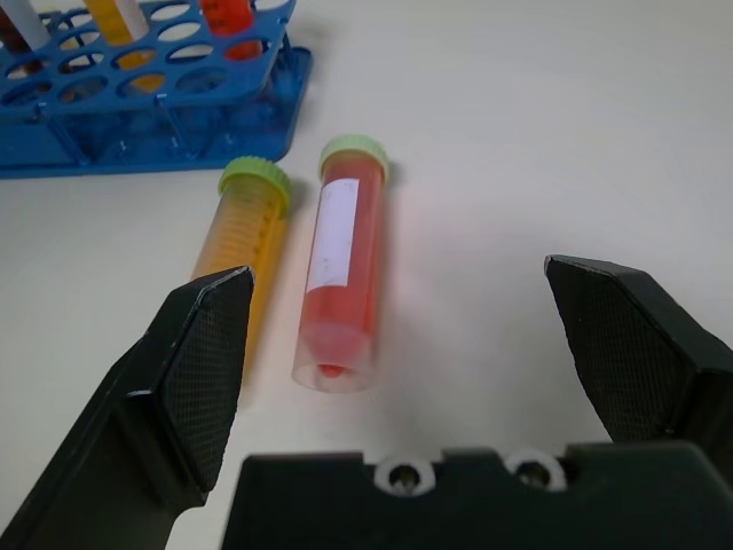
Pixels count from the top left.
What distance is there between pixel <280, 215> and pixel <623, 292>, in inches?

6.6

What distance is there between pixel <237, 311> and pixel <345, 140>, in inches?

5.7

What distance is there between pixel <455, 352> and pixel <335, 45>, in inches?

9.7

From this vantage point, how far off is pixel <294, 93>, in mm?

275

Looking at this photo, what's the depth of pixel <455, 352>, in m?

0.163

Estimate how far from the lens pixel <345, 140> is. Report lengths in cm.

21.5

